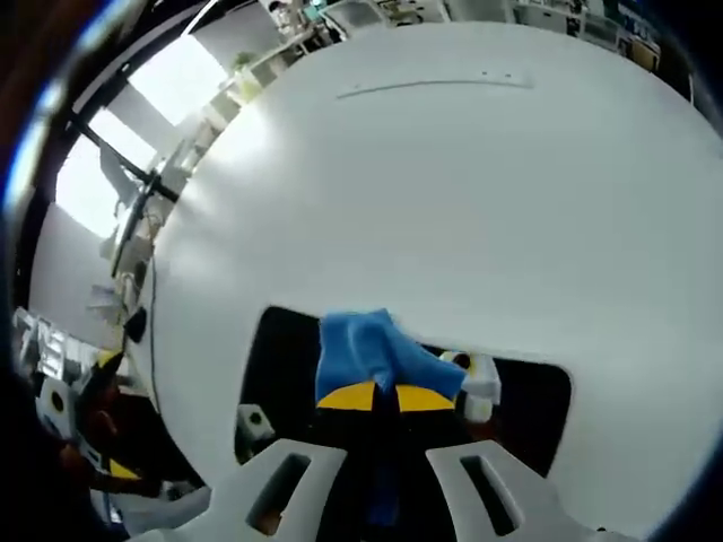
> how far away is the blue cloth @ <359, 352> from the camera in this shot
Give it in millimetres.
about 113mm
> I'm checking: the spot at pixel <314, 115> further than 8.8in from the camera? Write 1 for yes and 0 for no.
1
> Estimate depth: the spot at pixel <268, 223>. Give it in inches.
about 9.2in
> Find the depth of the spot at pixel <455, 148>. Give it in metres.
about 0.182m
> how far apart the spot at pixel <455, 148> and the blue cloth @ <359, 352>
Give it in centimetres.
about 18.5cm
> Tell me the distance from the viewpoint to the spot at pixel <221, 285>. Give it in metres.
about 0.229m
